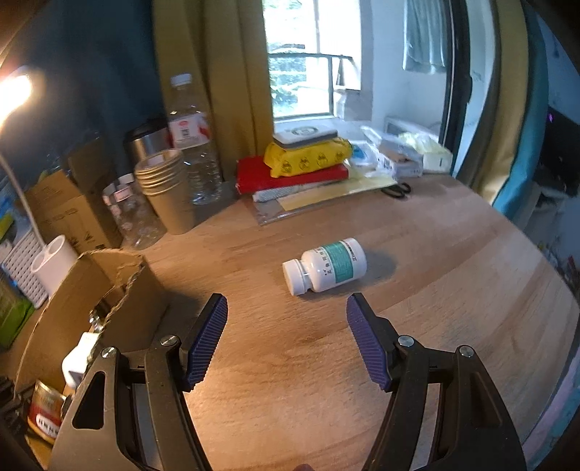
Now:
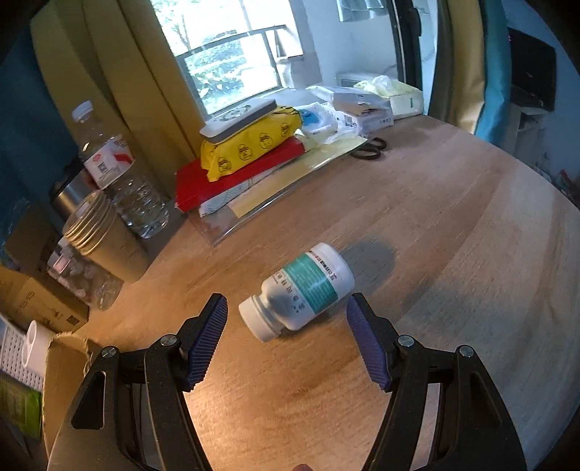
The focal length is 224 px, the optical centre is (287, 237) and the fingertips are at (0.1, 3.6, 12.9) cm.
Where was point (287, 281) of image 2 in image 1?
[323, 253]
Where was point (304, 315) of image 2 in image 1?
[329, 279]
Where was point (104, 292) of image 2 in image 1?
[144, 235]
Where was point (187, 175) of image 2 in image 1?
[249, 166]
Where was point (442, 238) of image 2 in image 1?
[433, 264]
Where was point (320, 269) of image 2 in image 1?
[348, 252]
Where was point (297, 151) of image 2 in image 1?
[342, 176]
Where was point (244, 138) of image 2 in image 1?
[307, 153]
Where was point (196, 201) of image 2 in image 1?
[254, 188]
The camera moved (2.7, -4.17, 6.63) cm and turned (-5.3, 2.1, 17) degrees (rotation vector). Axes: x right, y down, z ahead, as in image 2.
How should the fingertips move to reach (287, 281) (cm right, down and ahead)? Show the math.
In image 1: (323, 253)
Lens distortion: small
With the camera's turn undone = (323, 253) rotated by (5.3, -2.1, -17) degrees = (315, 223)
Disparity in y = 223 - 281 = -58 px
Pixels from centre = 223 - 237 = -14 px
Depth = (focal length · move down - pixels from centre · move ahead) / disparity = (224 · (-4.17) - (-14) · 6.63) / (-58) = (-934.08 - (-92.82)) / (-58) = -841.26 / (-58) = 14.5 cm
Right of the camera = (x - centre x) · depth / focal length = (287 - 287) · 14.5 / 224 = 0.0 cm
Down from the camera = (y - centre y) · depth / focal length = (281 - 237) · 14.5 / 224 = 2.8 cm
Offset = (right, down, depth) - fingertips = (0.0, 2.8, 14.5) - (0.1, 3.6, 12.9) = (-0.1, -0.8, 1.6) cm
Between the fingers? no
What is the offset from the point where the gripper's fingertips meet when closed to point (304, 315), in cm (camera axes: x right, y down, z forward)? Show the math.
In image 1: (329, 279)
Lens distortion: small
With the camera's turn undone = (329, 279) rotated by (5.3, -2.1, -17) degrees = (327, 245)
Disparity in y = 245 - 315 = -70 px
Pixels from centre = 245 - 237 = 8 px
Depth = (focal length · move down - pixels from centre · move ahead) / disparity = (224 · (-4.17) - 8 · 6.63) / (-70) = (-934.08 - 53.04) / (-70) = -987.12 / (-70) = 14.1 cm
Right of the camera ≈ 1.1 cm
Down from the camera ≈ 5.1 cm
Offset = (right, down, depth) - fingertips = (1.1, 5.1, 14.1) - (0.1, 3.6, 12.9) = (1.0, 1.5, 1.2) cm
Between the fingers? maybe
